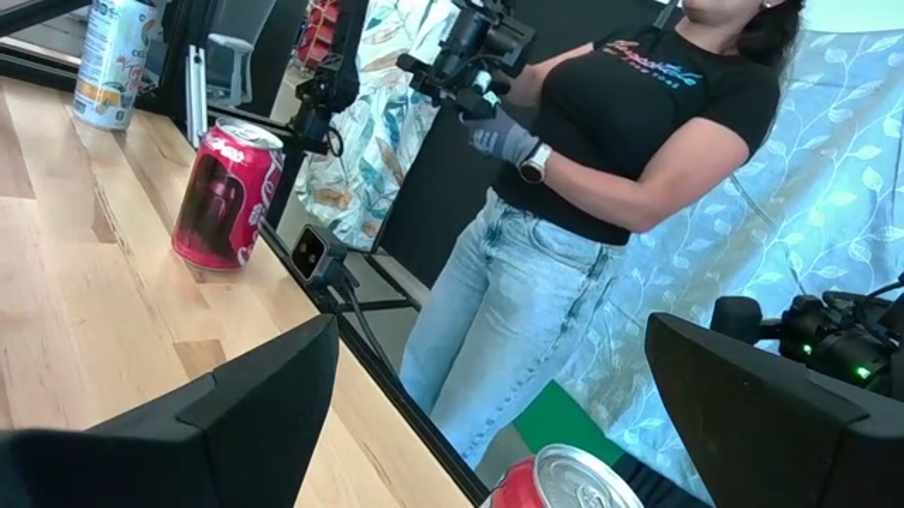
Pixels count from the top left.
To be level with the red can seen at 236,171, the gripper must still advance 274 millimeters.
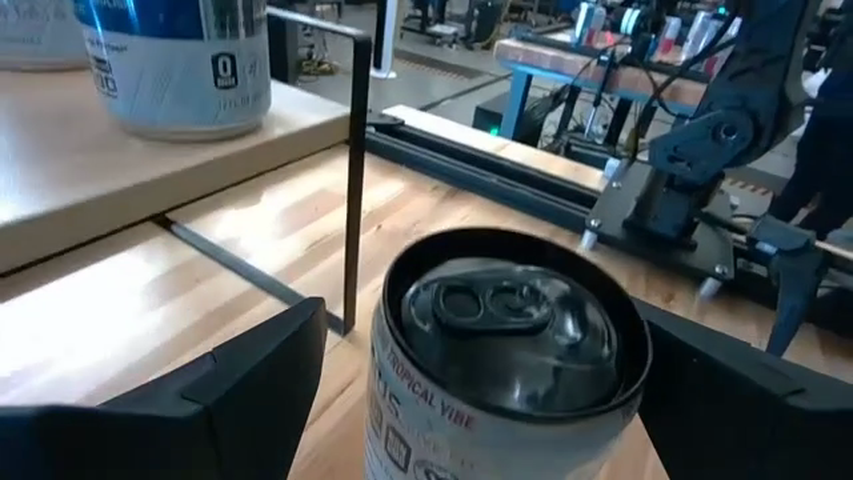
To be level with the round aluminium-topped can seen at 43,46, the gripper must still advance 105 millimeters.
